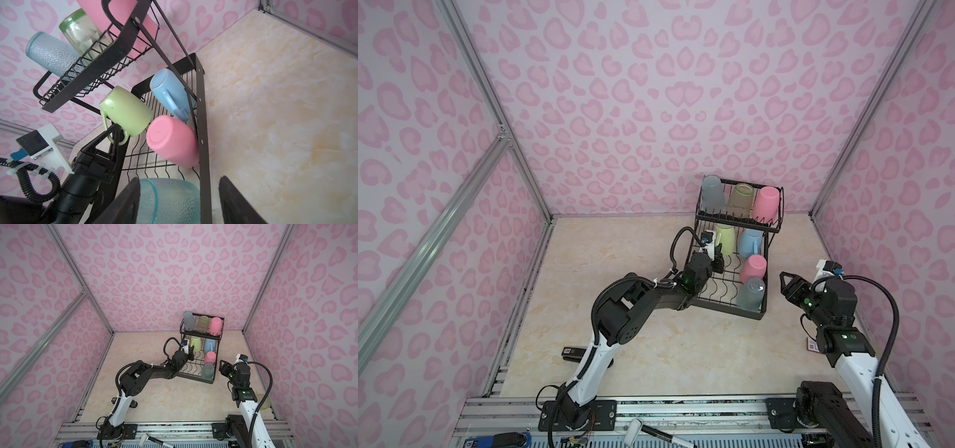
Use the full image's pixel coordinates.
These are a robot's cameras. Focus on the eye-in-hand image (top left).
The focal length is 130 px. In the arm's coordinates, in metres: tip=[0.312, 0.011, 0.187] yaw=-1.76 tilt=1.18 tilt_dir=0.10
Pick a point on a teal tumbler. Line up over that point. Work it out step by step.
Teal tumbler: at (170, 199)
Where the gripper would land: (237, 198)
Error right in the image ≈ -0.056 m
Error up in the image ≈ -0.006 m
Image right, in the arm's axes = (cos(yaw), sin(yaw)) = (cos(-1.76), sin(-1.76)) = (-0.188, -0.982)
Image up, in the arm's axes = (-sin(yaw), cos(yaw)) = (0.982, -0.188)
Move = error right * image right + error up * image up = -0.056 * (-0.188, -0.982) + (-0.006) * (0.982, -0.188) = (0.005, 0.056) m
Target = tip + move = (0.312, 0.011) + (0.005, 0.056) = (0.317, 0.067) m
Distance to move = sqrt(0.005^2 + 0.056^2) = 0.056 m
Lined up before the move (within 0.02 m)? 0.056 >= 0.02, so no
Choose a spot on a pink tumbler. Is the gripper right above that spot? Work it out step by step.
Pink tumbler: at (172, 141)
Where the gripper would land: (237, 198)
Error right in the image ≈ -0.052 m
Error up in the image ≈ 0.066 m
Image right, in the arm's axes = (cos(yaw), sin(yaw)) = (cos(-1.76), sin(-1.76)) = (-0.188, -0.982)
Image up, in the arm's axes = (-sin(yaw), cos(yaw)) = (0.982, -0.188)
Move = error right * image right + error up * image up = -0.052 * (-0.188, -0.982) + 0.066 * (0.982, -0.188) = (0.075, 0.039) m
Target = tip + move = (0.312, 0.011) + (0.075, 0.039) = (0.387, 0.050) m
Distance to move = sqrt(0.075^2 + 0.039^2) = 0.085 m
Lined up (within 0.02 m)? 0.085 >= 0.02, so no
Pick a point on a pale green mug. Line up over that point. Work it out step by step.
Pale green mug: at (127, 114)
Where the gripper would land: (237, 198)
Error right in the image ≈ -0.165 m
Error up in the image ≈ 0.146 m
Image right, in the arm's axes = (cos(yaw), sin(yaw)) = (cos(-1.76), sin(-1.76)) = (-0.188, -0.982)
Image up, in the arm's axes = (-sin(yaw), cos(yaw)) = (0.982, -0.188)
Move = error right * image right + error up * image up = -0.165 * (-0.188, -0.982) + 0.146 * (0.982, -0.188) = (0.174, 0.135) m
Target = tip + move = (0.312, 0.011) + (0.174, 0.135) = (0.486, 0.146) m
Distance to move = sqrt(0.174^2 + 0.135^2) = 0.220 m
Lined up before the move (within 0.02 m)? 0.220 >= 0.02, so no
